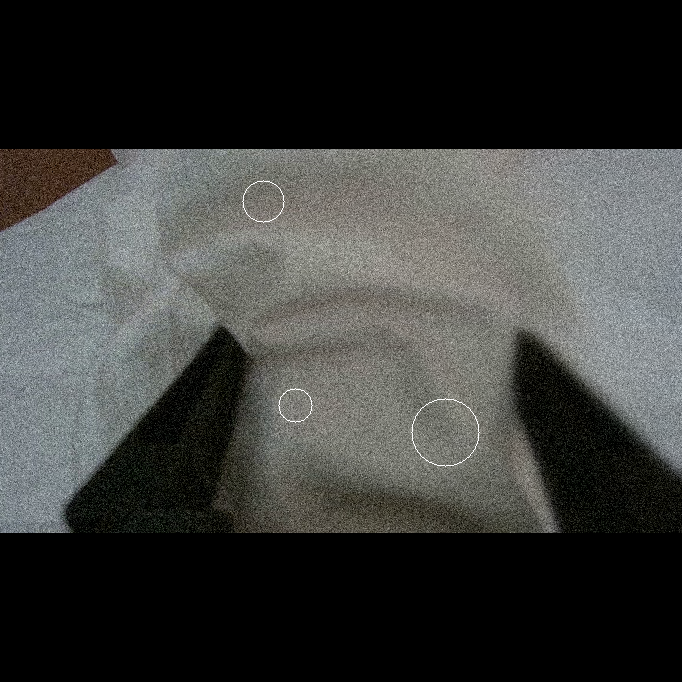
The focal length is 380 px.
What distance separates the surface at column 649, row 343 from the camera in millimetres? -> Close to 293 mm.
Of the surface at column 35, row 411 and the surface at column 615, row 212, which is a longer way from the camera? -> The surface at column 35, row 411 sits farther back.
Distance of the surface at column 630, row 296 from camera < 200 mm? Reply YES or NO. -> NO
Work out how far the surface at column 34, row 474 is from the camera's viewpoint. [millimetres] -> The camera is 350 mm from the surface at column 34, row 474.
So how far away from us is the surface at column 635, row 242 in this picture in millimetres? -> 322 mm or so.
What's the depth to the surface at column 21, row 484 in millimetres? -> It's 344 mm away.
